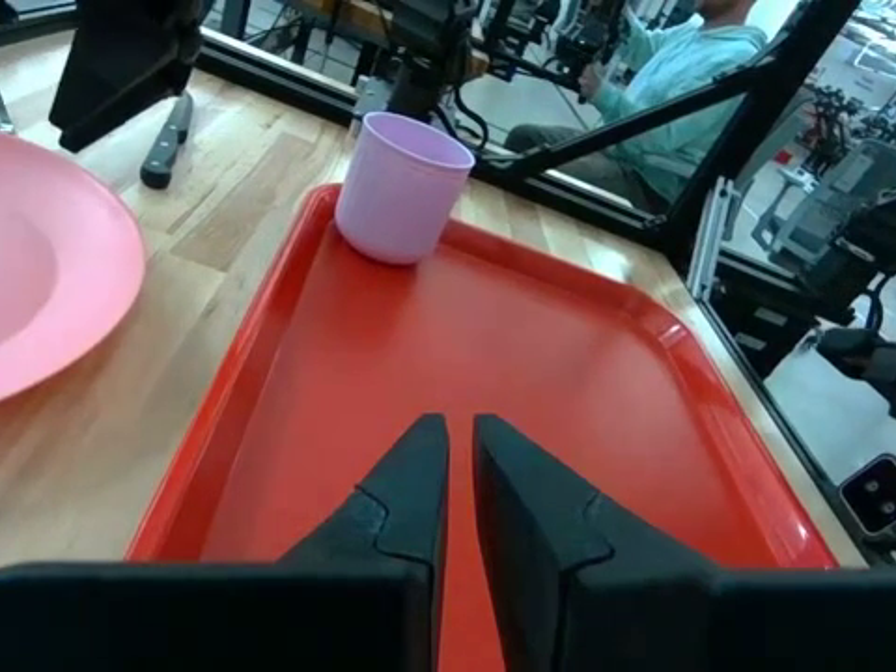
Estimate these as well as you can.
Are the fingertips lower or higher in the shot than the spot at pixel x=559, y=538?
higher
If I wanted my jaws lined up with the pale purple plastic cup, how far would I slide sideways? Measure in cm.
left by 1 cm
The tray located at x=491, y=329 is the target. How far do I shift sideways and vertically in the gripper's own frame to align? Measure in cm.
right by 5 cm / down by 9 cm
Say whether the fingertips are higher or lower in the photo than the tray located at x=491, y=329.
lower
